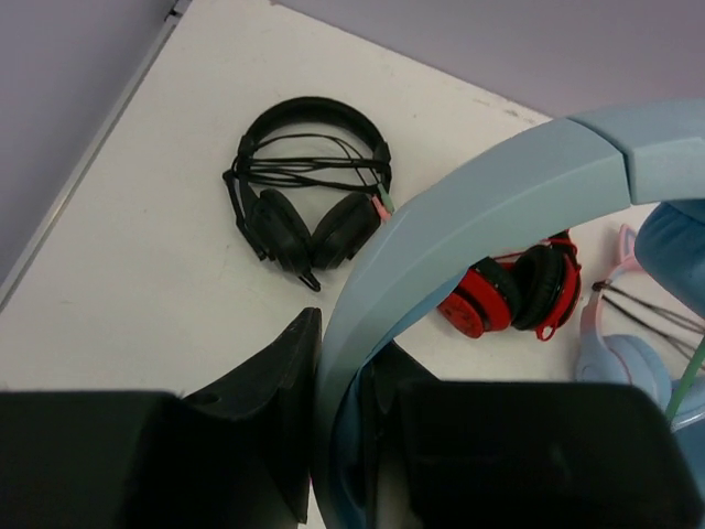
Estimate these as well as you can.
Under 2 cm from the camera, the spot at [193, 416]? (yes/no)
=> No.
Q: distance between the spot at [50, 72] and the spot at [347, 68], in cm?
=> Roughly 31.5 cm.
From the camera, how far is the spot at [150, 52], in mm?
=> Roughly 519 mm.
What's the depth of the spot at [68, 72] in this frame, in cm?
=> Roughly 44.6 cm.
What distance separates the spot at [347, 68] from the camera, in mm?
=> Roughly 520 mm.
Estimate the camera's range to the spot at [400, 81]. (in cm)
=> Roughly 52.3 cm.
